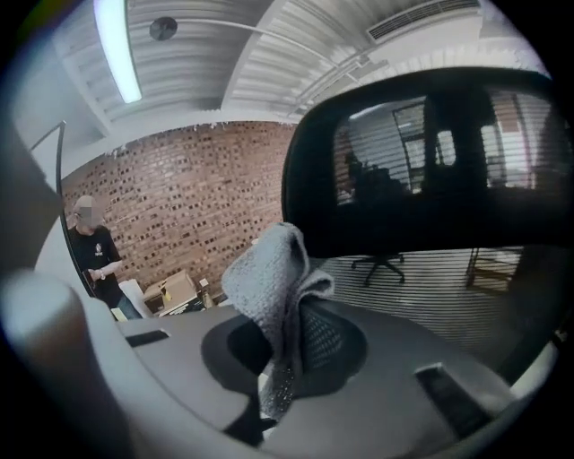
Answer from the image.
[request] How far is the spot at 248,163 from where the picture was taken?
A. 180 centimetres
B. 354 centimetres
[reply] A
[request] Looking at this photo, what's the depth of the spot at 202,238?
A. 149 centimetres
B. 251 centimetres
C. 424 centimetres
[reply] A
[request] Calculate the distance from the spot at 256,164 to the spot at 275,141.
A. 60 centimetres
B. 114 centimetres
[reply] A
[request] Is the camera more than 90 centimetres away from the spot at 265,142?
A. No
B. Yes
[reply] B
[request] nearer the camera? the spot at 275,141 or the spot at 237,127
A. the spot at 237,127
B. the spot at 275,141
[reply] A
